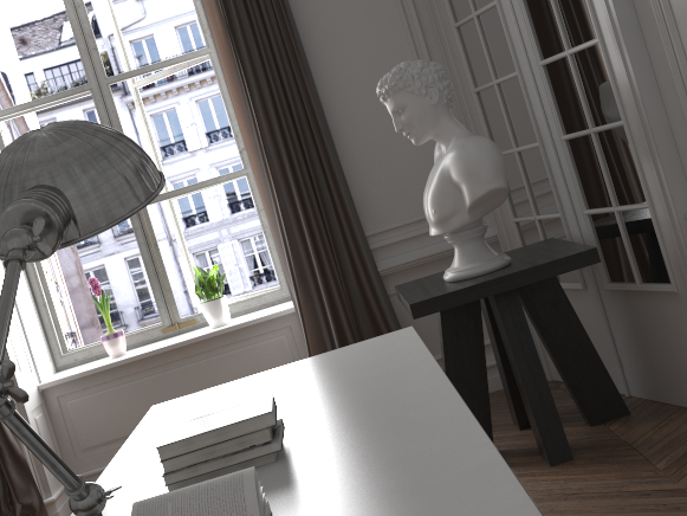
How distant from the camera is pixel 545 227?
4896 mm

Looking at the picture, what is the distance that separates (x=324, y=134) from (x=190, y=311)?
4.01m

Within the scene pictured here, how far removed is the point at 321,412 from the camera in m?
2.60

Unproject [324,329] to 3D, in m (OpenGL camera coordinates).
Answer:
(-0.10, -0.36, -5.29)

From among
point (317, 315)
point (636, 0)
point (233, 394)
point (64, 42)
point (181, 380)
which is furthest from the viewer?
point (64, 42)

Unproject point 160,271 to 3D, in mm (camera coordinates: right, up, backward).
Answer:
(-1061, -77, -6052)

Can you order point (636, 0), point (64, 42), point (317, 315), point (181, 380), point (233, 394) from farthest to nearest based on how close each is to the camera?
1. point (64, 42)
2. point (181, 380)
3. point (317, 315)
4. point (636, 0)
5. point (233, 394)

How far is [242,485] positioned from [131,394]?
162 inches

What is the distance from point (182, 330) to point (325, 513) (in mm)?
4402

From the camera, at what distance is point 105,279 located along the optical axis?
29.1ft

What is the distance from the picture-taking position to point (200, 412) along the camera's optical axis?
10.1 ft

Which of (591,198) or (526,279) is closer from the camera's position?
(526,279)

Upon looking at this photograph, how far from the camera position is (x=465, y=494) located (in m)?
1.68

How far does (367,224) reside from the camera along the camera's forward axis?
5.42 meters

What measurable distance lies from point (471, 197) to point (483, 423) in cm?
98

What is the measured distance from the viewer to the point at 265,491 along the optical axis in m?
2.05

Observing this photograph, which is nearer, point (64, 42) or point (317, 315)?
point (317, 315)

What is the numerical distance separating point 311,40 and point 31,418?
96.2 inches

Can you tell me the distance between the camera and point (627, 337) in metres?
4.52

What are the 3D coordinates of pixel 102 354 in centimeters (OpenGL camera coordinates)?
(-140, -56, -611)

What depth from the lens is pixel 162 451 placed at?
88.2 inches

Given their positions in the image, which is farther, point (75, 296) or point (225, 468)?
point (75, 296)

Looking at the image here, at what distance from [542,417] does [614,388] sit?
47 centimetres
